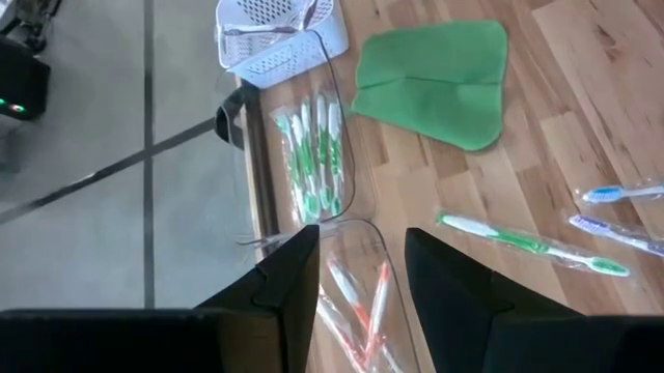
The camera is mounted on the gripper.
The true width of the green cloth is 8 inches.
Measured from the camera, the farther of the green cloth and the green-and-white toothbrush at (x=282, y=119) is the green-and-white toothbrush.
